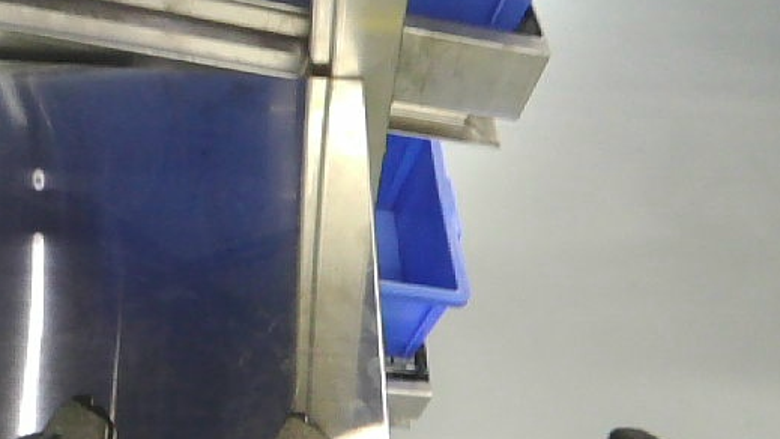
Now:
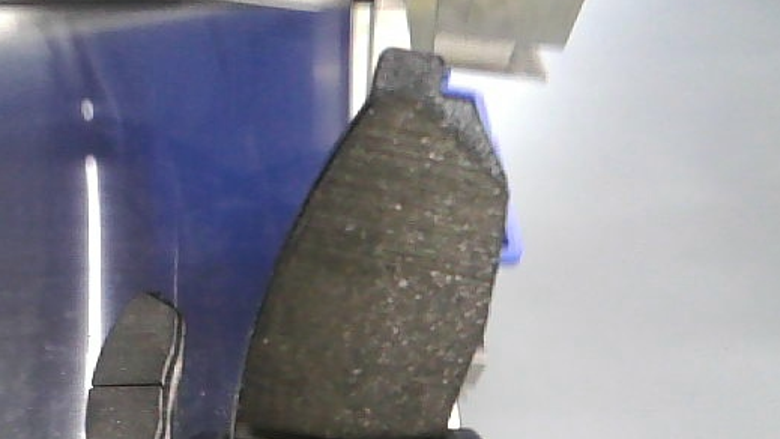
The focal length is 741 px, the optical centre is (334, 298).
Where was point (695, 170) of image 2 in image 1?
[645, 210]
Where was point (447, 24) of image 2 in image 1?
[402, 93]
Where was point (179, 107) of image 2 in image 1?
[126, 181]
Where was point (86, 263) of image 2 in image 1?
[17, 358]
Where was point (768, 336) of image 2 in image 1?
[707, 379]
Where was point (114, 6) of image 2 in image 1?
[65, 61]
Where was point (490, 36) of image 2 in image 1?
[449, 106]
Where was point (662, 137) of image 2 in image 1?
[615, 175]
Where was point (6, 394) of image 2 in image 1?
out of view
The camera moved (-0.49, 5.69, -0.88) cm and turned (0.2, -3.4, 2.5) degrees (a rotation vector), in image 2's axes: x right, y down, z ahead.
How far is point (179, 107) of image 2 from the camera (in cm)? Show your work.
Match in image 1: (126, 181)
Lens distortion: small
Corrected for the turn = (126, 181) rotated by (-0.2, 3.4, -2.5) degrees = (168, 193)
Disparity in y = 193 - 107 = 86 px
Pixels from centre = 193 - 298 = -105 px
Depth = (focal length · move down - pixels from centre · move ahead) / disparity = (741 · 5.69 - (-105) · (-0.88)) / 86 = (4216.29 - 92.4) / 86 = 4123.89 / 86 = 48.0 cm
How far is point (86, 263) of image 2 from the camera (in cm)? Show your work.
Match in image 1: (17, 358)
Lens distortion: small
Corrected for the turn = (17, 358) rotated by (-0.2, 3.4, -2.5) degrees = (71, 372)
Disparity in y = 372 - 263 = 109 px
Pixels from centre = 372 - 298 = 74 px
Depth = (focal length · move down - pixels from centre · move ahead) / disparity = (741 · 5.69 - 74 · (-0.88)) / 109 = (4216.29 - (-65.12)) / 109 = 4281.41 / 109 = 39.3 cm
